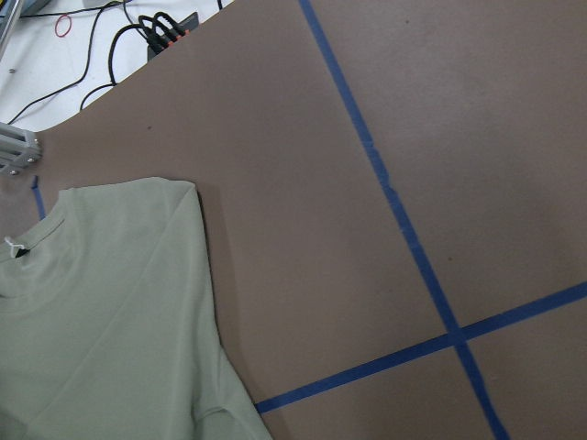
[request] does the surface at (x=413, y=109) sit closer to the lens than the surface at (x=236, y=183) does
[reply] Yep
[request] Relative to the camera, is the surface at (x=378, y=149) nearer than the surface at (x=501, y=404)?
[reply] Nope
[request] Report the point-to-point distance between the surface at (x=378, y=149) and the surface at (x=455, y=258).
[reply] About 114 mm apart.
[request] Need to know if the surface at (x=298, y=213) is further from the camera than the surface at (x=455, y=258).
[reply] Yep
